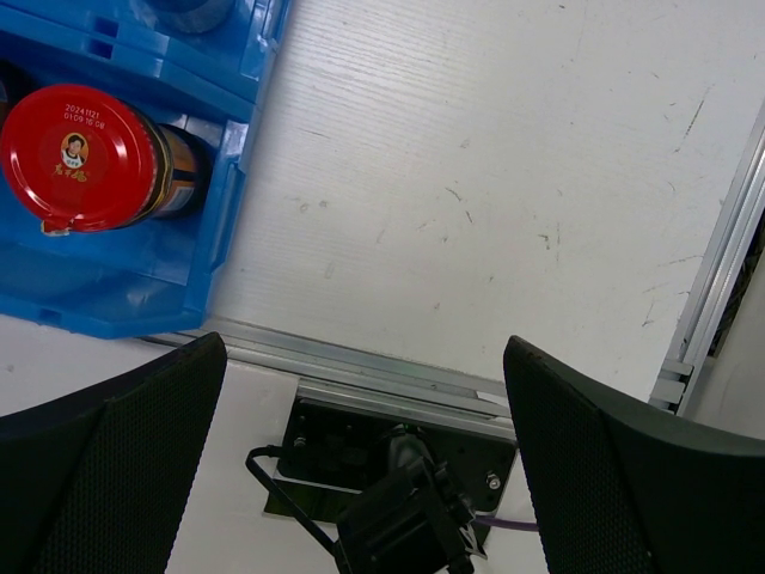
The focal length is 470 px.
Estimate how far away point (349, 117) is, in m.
0.349
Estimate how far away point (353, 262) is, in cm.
37.1
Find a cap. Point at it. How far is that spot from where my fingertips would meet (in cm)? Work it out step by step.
Where the fingertips would meet: at (362, 346), depth: about 14.9 cm
Cap: at (78, 158), depth: about 20.9 cm
Ahead = object depth - fingertip depth = 20.9 - 14.9 = 6.0 cm
Right of the fingertips: about -13.1 cm
Down from the fingertips: about -7.8 cm
Total distance = sqrt(ahead^2 + right^2 + down^2) = sqrt(6.0^2 + (-13.1)^2 + (-7.8)^2) = 16.4 cm
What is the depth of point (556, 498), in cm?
10.3
